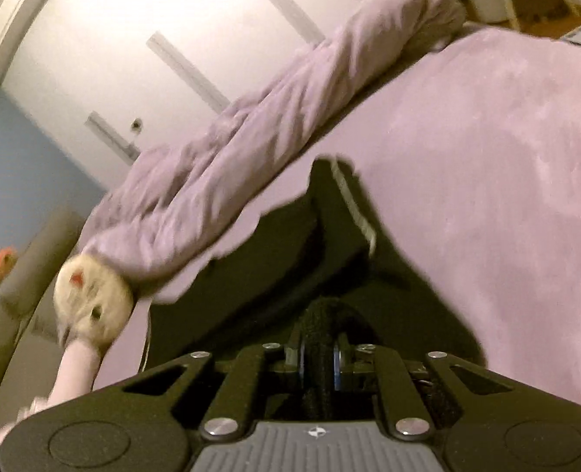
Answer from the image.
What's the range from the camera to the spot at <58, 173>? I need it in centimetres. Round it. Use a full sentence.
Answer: The spot at <58, 173> lies at roughly 207 centimetres from the camera.
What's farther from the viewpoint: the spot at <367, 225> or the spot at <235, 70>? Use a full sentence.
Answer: Of the spot at <367, 225> and the spot at <235, 70>, the one with the larger depth is the spot at <235, 70>.
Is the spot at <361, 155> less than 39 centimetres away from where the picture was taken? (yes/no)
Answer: No
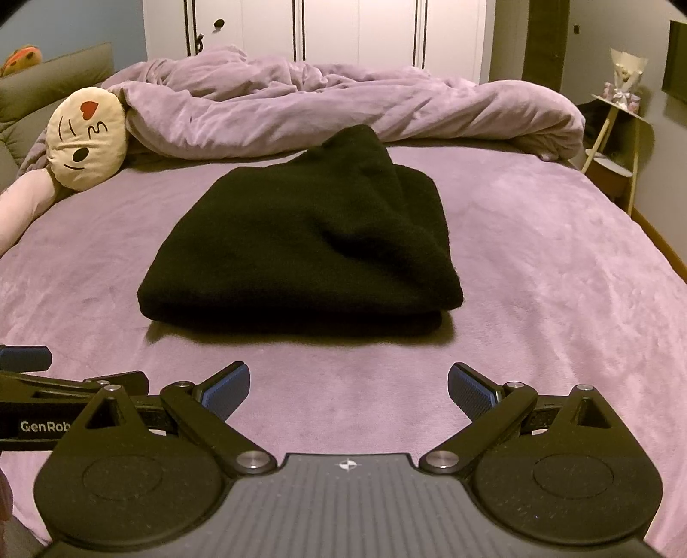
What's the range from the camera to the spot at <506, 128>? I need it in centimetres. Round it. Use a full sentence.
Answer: The spot at <506, 128> lies at roughly 61 centimetres from the camera.
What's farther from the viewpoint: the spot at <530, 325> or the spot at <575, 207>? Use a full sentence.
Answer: Of the spot at <530, 325> and the spot at <575, 207>, the one with the larger depth is the spot at <575, 207>.
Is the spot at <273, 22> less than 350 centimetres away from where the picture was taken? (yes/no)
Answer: Yes
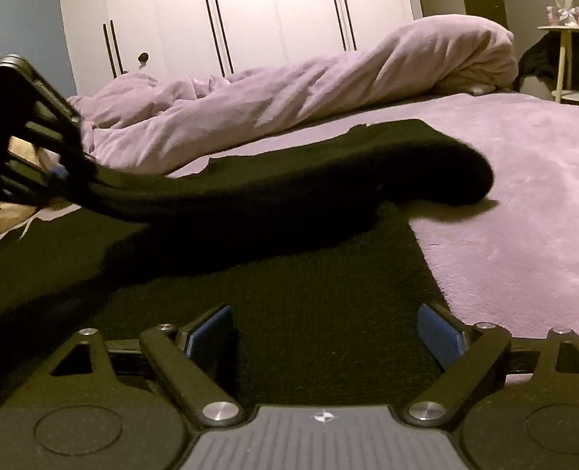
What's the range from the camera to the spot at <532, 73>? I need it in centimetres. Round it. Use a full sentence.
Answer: The spot at <532, 73> lies at roughly 163 centimetres from the camera.
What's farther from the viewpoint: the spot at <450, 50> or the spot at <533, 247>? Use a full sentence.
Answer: Of the spot at <450, 50> and the spot at <533, 247>, the one with the larger depth is the spot at <450, 50>.
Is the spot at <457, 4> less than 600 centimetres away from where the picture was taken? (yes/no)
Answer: Yes
